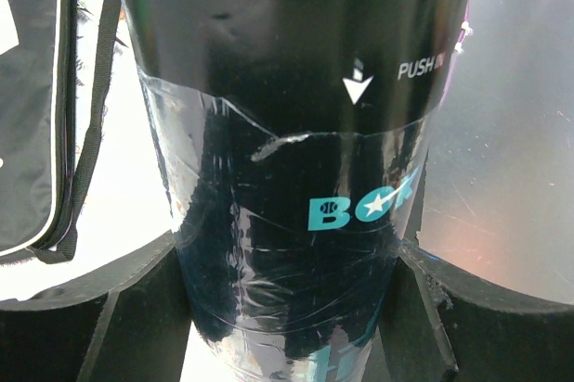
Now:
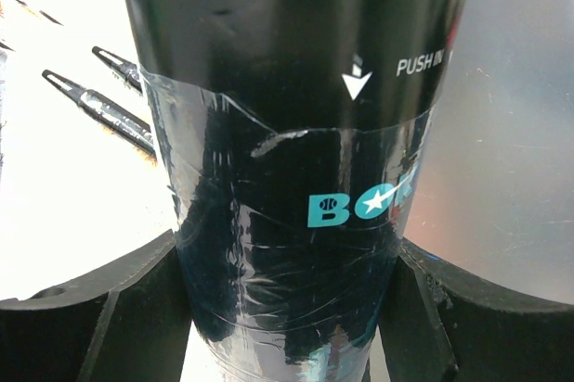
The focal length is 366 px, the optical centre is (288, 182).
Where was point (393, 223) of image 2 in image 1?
on the gripper
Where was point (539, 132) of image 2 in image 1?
out of view
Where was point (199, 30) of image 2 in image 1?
on the gripper
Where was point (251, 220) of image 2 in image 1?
moved
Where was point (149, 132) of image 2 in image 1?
hidden
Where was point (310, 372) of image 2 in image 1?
moved
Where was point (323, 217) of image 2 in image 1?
moved
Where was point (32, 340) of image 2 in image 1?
on the gripper
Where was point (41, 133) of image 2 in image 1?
[137, 119]
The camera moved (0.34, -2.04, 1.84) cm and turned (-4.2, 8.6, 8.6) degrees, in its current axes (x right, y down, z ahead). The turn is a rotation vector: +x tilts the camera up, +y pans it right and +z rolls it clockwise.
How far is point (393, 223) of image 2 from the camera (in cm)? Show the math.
Same point in image 1: it moves with the camera, so can't triangulate
Depth ≈ 8.7 cm
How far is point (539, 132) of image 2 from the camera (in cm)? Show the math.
Same point in image 1: out of view, so can't triangulate
Depth ≈ 48.9 cm
